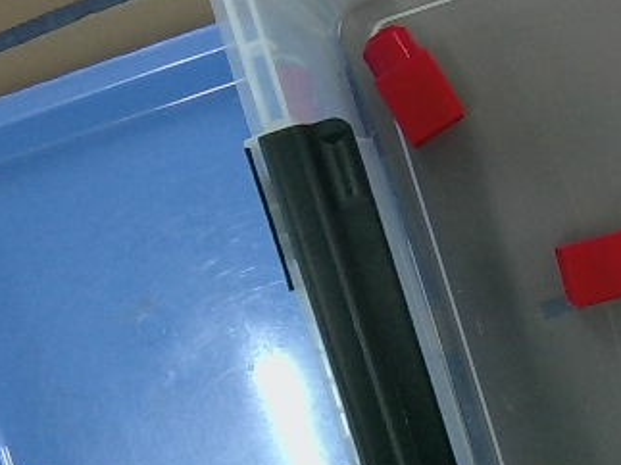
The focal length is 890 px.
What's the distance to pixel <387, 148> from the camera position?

47.5 centimetres

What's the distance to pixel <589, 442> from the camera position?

46.4 centimetres

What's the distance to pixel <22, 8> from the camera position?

51.0 centimetres

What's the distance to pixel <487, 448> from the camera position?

47.1 centimetres

